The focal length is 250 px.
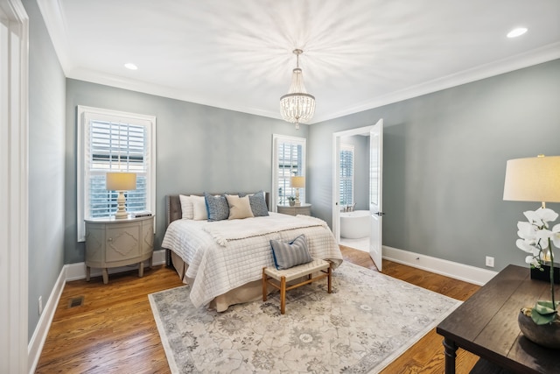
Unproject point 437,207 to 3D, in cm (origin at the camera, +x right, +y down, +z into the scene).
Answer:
(228, 29, 367)

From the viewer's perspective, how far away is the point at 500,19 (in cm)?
225

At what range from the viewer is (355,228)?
5.77m

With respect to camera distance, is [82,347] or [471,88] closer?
[82,347]

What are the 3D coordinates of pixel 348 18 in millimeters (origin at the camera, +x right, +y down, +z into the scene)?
(607, -1485, 2236)

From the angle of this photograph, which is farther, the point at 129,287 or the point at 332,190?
the point at 332,190

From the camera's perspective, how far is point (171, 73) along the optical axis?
3.43 metres

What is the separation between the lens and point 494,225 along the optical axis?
124 inches

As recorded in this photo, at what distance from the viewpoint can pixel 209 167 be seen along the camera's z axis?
4.46 meters

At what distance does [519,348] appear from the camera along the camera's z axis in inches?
42.5

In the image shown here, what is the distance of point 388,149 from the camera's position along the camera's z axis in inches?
168

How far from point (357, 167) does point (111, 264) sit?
584cm

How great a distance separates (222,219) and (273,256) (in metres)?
1.36

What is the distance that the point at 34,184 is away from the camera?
193 cm

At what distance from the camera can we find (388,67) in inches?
126

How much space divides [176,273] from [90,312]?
1163 mm

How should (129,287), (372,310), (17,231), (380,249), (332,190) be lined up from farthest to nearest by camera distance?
(332,190) > (380,249) > (129,287) > (372,310) > (17,231)

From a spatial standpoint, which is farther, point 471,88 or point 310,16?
point 471,88

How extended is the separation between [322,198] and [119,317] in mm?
4055

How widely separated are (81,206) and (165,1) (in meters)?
2.79

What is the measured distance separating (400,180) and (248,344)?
331 centimetres

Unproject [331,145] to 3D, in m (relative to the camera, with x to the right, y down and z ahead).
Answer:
(1.07, -0.86, 5.30)

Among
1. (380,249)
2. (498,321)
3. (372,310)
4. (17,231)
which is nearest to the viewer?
(498,321)
